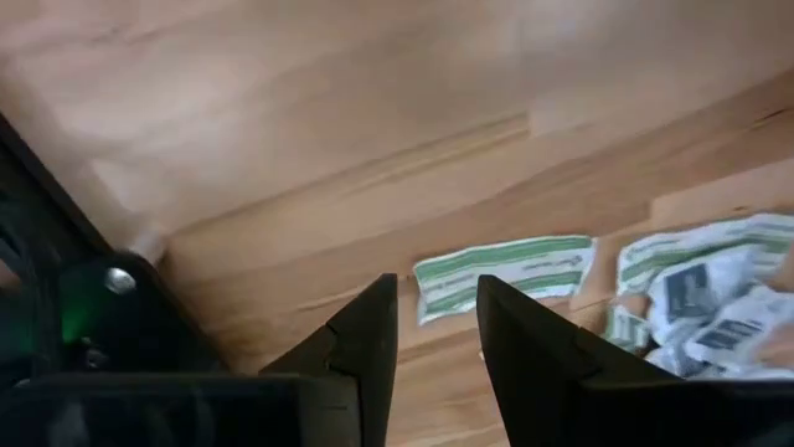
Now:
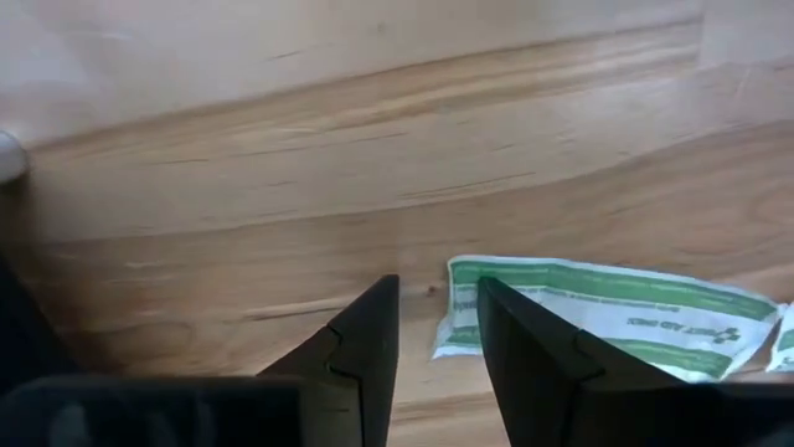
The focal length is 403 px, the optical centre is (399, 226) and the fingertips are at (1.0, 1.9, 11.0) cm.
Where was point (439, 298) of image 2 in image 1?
[413, 282]
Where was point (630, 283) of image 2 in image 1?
[518, 248]
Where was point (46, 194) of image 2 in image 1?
[179, 259]
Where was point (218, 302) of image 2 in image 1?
[281, 303]
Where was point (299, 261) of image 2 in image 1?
[326, 273]
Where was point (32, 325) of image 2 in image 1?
[186, 331]
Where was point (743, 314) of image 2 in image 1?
[581, 247]
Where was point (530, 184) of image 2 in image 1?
[452, 210]
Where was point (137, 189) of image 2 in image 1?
[229, 249]
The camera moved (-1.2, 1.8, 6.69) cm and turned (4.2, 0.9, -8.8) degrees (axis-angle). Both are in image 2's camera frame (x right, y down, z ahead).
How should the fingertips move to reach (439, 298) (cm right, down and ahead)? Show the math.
Match in image 1: (413, 282)
Lens distortion: small
Without the rotation = (413, 282) rotated by (-4.2, -0.9, 8.8) degrees = (396, 313)
Disparity in x = 396 - 439 = -43 px
Pixels from centre = 396 - 399 = -3 px
Depth = (focal length * move right - pixels from centre * move ahead) / disparity = (403 * (-1.2) - (-3) * 6.69) / (-43) = (-483.6 - (-20.07)) / (-43) = -463.53 / (-43) = 10.8 cm
Right of the camera = (x - centre x) * depth / focal length = (439 - 399) * 10.8 / 403 = 1.1 cm
Down from the camera = (y - centre y) * depth / focal length = (298 - 226) * 10.8 / 403 = 1.9 cm
From the fingertips = (right, down, depth) - fingertips = (1.1, 1.9, 10.8) - (1.0, 1.9, 11.0) = (0.1, 0.0, -0.2) cm
Between the fingers? yes
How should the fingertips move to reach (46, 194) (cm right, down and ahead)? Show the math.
Match in image 1: (179, 259)
Lens distortion: small
Without the rotation = (179, 259) rotated by (-4.2, -0.9, 8.8) degrees = (165, 254)
Disparity in x = 165 - 46 = 119 px
Pixels from centre = 165 - 399 = -234 px
Depth = (focal length * move right - pixels from centre * move ahead) / disparity = (403 * (-1.2) - (-234) * 6.69) / 119 = (-483.6 - (-1565.46)) / 119 = 1081.86 / 119 = 9.1 cm
Right of the camera = (x - centre x) * depth / focal length = (46 - 399) * 9.1 / 403 = -8.0 cm
Down from the camera = (y - centre y) * depth / focal length = (194 - 226) * 9.1 / 403 = -0.7 cm
From the fingertips = (right, down, depth) - fingertips = (-8.0, -0.7, 9.1) - (1.0, 1.9, 11.0) = (-9.0, -2.6, -1.9) cm
Between the fingers? no
